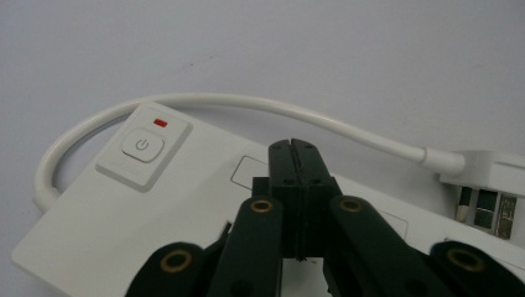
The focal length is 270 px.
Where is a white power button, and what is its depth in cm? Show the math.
Position in the image: (143, 144)
Opposite edges: (136, 158), (149, 131)
Size in pixels = sqrt((149 - 136)**2 + (158 - 131)**2) = 30 px
Actual size ~ 1.4 cm
Distance from the camera = focal length * actual size / size in pixels = 270 * 1.4 / 30 = 12.6 cm
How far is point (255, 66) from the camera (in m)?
0.183
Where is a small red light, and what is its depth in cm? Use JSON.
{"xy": [161, 123], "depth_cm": 12.7}
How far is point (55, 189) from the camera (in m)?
0.129
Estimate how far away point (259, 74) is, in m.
0.179
